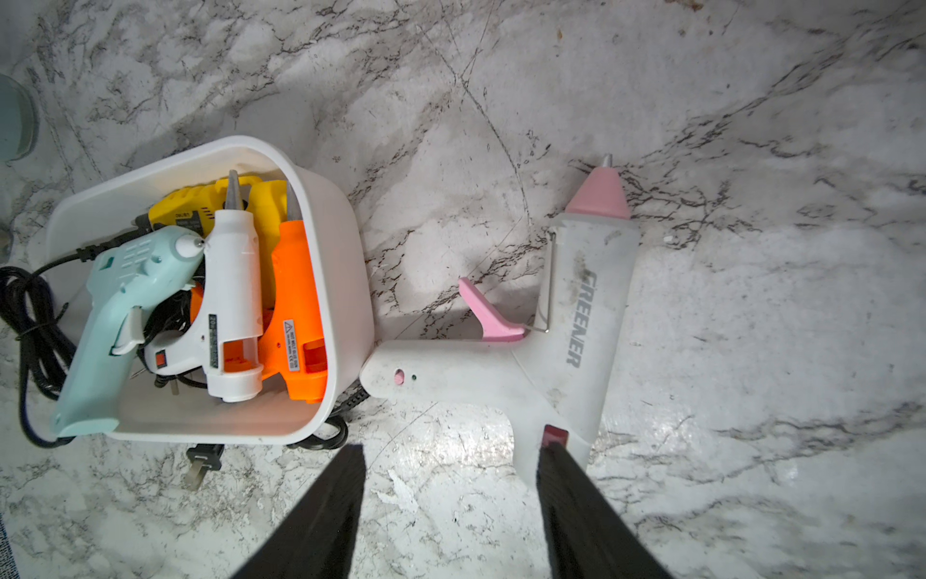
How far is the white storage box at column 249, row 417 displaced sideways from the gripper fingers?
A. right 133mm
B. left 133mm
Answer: B
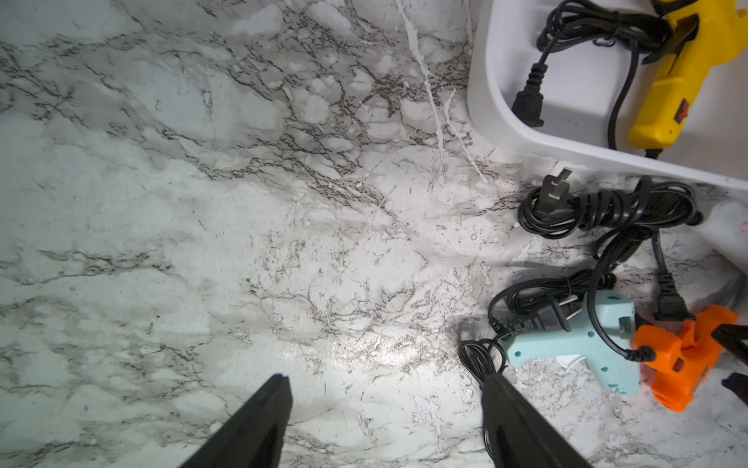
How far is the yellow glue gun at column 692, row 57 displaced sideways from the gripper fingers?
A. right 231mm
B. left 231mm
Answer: A
